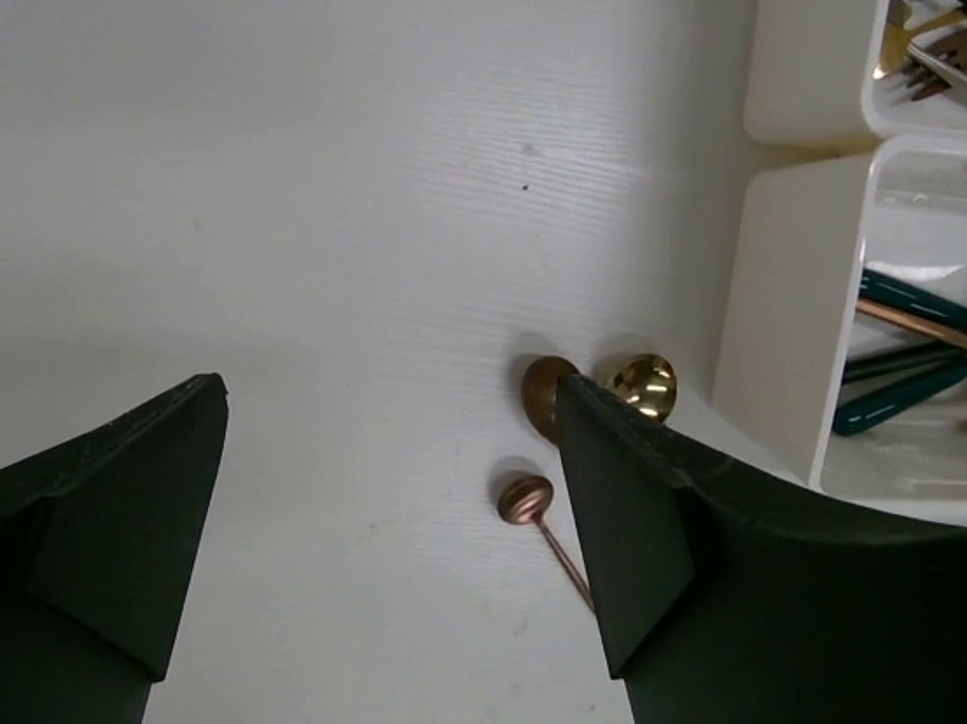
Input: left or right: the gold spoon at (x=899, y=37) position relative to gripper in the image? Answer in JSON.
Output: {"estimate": "right"}
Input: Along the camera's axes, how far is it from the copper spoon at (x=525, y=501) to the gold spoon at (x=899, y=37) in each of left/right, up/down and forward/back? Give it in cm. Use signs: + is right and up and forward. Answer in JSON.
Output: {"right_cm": 17.0, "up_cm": 21.7, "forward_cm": -1.6}
